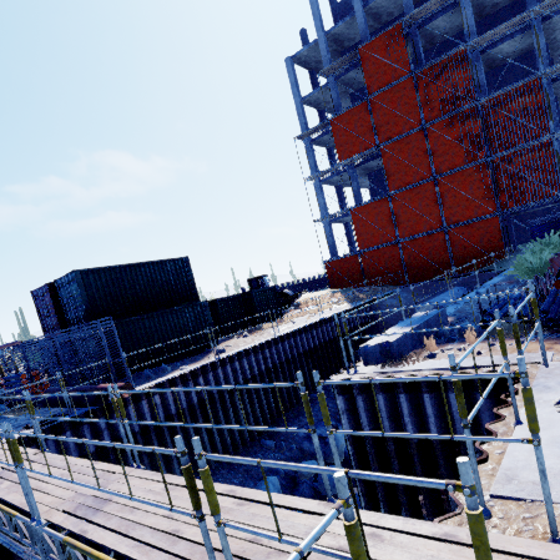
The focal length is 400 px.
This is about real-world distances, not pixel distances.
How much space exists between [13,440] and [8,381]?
1656 centimetres

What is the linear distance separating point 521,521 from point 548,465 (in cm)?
90

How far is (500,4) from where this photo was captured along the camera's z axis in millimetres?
32441

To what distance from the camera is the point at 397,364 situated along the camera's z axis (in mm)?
8474

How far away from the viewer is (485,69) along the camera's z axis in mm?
33434

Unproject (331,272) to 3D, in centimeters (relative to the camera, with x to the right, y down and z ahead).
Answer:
(504, -54, 3890)

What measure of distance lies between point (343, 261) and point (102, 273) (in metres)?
23.5

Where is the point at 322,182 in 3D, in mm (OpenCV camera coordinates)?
(4341, -9488, 41025)

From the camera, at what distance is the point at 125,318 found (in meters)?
19.4

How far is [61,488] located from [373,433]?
5489mm

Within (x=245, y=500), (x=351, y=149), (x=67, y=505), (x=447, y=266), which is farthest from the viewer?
(x=351, y=149)

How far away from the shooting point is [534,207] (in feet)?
96.6

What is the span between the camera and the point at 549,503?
2582mm

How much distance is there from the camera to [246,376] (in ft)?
57.5

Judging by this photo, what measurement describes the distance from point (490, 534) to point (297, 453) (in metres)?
14.9

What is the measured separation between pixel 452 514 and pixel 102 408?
1226cm

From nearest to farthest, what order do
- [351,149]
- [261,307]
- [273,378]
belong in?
[273,378], [261,307], [351,149]

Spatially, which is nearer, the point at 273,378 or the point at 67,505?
the point at 67,505

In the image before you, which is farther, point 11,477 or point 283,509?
point 11,477

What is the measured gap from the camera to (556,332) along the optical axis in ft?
26.2

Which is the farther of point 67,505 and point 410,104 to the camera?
point 410,104

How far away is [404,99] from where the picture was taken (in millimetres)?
32526

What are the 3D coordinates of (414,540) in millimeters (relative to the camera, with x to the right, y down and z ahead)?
(1100, 2136, 2992)
